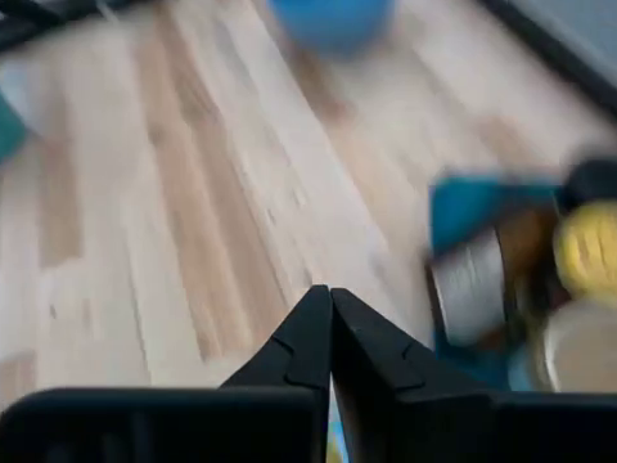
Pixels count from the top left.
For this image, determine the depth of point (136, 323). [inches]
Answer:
14 in.
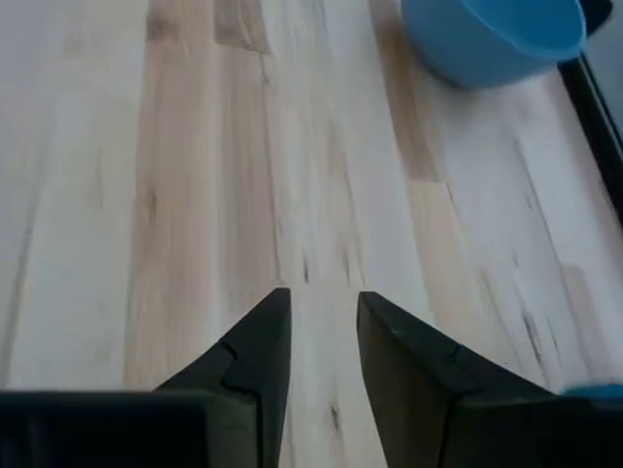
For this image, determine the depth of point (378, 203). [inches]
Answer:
11 in.
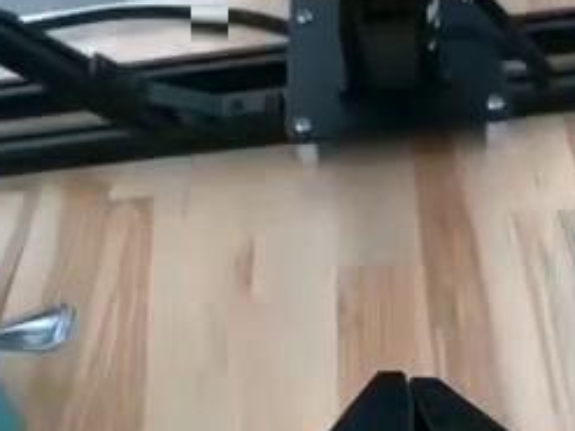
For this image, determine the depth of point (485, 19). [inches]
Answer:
18 in.
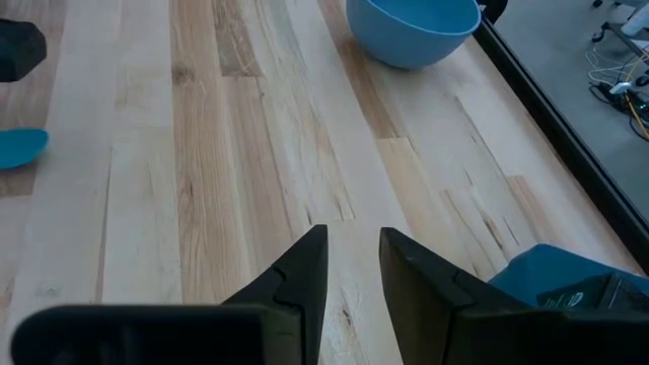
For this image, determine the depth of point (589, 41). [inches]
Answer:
111 in.
